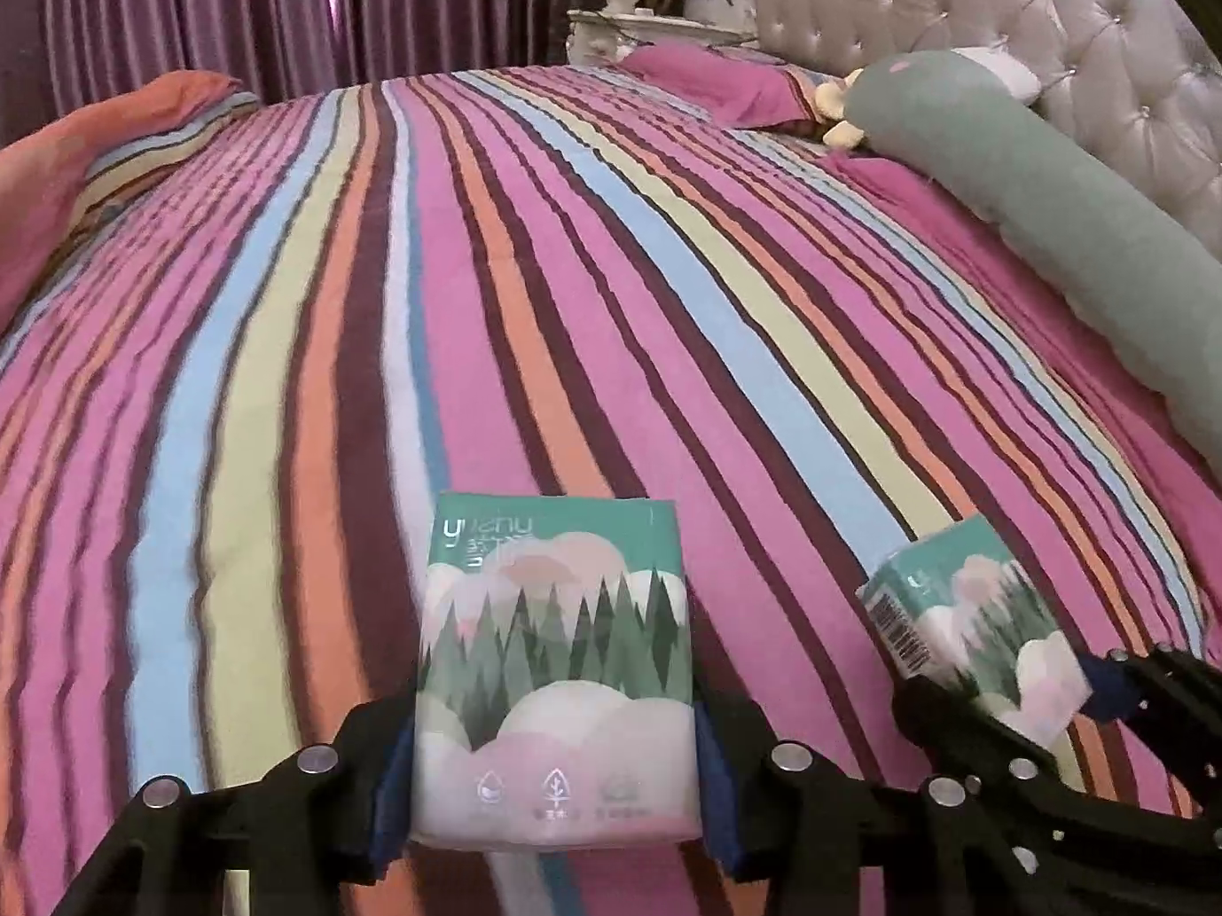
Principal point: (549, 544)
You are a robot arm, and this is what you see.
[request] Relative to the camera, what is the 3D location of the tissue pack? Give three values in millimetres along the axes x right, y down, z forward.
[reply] (0, 24, 90)
